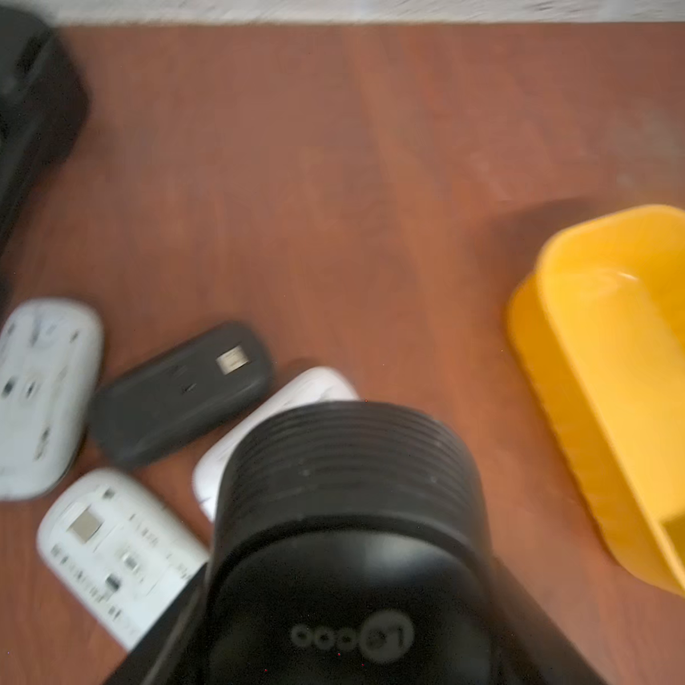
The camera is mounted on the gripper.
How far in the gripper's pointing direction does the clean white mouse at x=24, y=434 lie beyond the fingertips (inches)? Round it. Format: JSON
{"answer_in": 4}
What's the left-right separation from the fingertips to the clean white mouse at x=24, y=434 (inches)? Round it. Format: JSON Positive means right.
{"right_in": -7}
